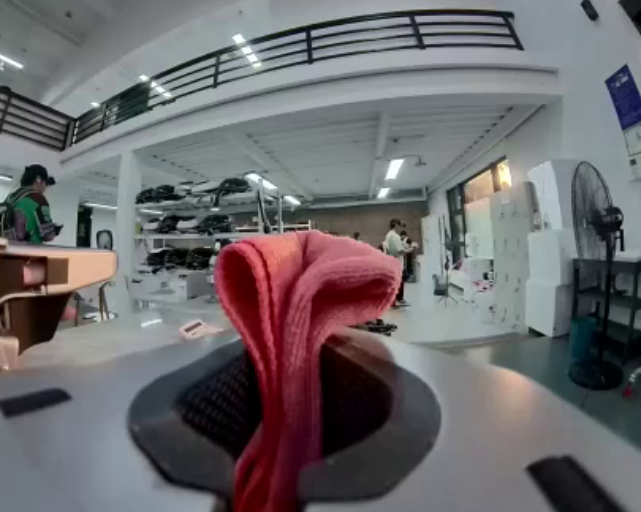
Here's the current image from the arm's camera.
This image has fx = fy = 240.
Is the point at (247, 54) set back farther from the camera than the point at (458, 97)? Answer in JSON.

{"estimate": true}

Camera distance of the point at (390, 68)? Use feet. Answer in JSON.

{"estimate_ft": 6.0}

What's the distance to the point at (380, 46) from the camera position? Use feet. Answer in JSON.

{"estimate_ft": 6.8}

